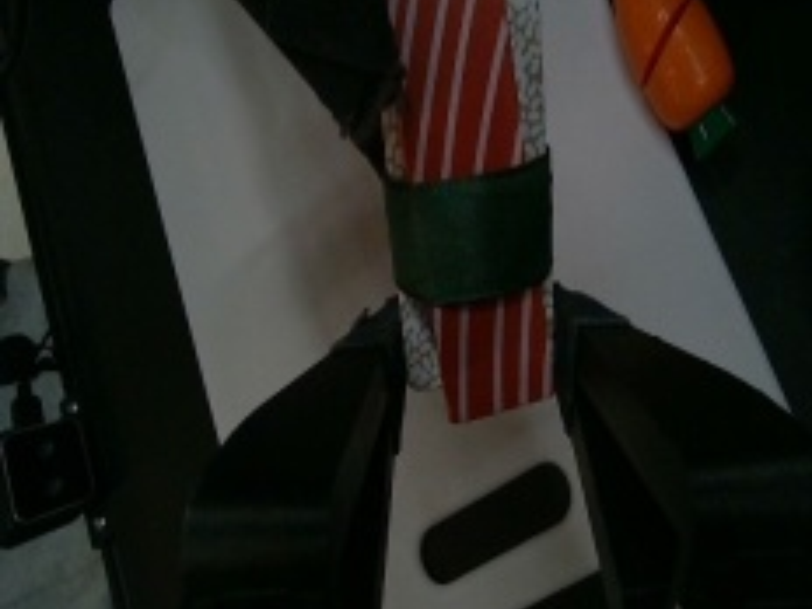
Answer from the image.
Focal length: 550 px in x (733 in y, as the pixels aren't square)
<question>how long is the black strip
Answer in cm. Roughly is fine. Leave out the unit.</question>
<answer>9</answer>
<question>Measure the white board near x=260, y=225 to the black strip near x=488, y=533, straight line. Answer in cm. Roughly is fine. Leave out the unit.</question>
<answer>19</answer>
